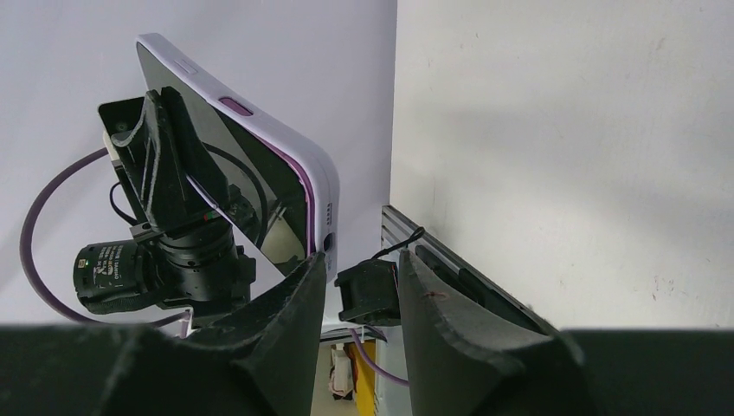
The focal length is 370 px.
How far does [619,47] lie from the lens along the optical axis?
0.26m

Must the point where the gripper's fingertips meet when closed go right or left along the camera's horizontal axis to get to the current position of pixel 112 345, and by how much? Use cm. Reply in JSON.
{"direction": "left", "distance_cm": 2.1}

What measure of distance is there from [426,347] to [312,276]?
0.147 feet

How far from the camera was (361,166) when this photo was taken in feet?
2.55

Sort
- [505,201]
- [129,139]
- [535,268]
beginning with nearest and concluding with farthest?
[129,139]
[535,268]
[505,201]

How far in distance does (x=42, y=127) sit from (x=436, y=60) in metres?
0.65

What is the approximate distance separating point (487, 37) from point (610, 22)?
16.2 cm

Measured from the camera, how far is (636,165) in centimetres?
24.7

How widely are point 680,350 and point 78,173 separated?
2.687 feet

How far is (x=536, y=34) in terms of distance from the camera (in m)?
0.33

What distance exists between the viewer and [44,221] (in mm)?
657

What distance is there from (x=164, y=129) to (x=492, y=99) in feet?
1.08

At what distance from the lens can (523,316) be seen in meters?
0.37

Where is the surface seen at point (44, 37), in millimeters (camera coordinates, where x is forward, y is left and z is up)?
(589, 513, 276)

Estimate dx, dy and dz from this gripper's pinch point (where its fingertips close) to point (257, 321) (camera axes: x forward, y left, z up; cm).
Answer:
(-7.2, 2.2, -0.5)

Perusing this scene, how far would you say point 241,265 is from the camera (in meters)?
0.36

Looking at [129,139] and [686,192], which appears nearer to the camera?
[686,192]

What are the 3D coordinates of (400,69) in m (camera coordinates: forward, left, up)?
(0.678, -0.060, 0.258)

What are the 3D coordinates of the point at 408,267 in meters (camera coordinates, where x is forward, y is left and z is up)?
(0.120, -0.013, -0.018)

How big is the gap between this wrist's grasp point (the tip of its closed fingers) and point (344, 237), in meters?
0.67

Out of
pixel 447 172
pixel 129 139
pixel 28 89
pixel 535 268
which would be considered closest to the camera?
pixel 129 139

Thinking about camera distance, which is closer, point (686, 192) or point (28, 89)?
point (686, 192)

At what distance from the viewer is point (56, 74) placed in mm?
606

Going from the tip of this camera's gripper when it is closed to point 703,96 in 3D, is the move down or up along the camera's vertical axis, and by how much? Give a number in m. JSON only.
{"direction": "up", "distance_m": 0.082}

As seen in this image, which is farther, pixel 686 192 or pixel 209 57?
pixel 209 57

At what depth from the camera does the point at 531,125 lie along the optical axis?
34.6 centimetres

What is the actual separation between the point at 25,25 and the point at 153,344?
0.81 metres
